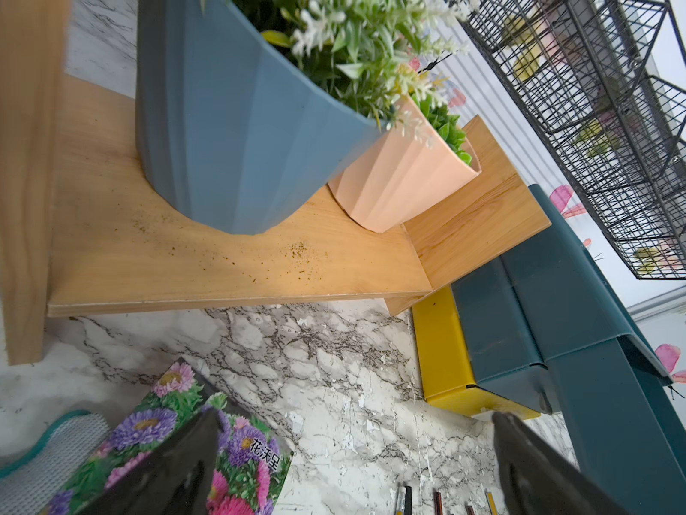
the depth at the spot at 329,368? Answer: I'd say 298mm.
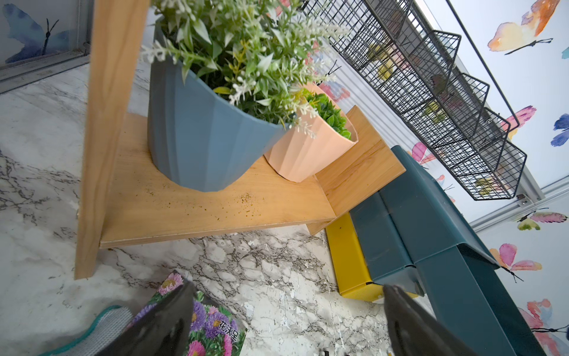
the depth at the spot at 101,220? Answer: I'd say 133mm.
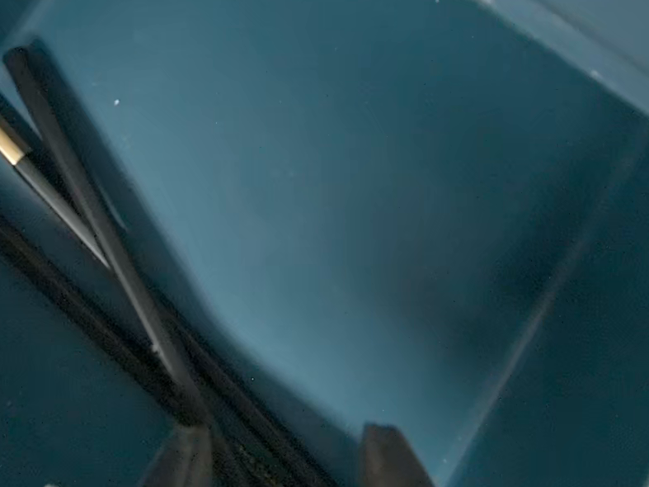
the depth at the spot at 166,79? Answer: I'd say 157mm.
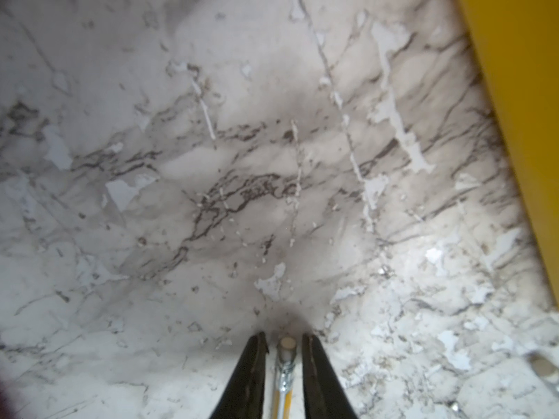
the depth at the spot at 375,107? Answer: I'd say 73mm.
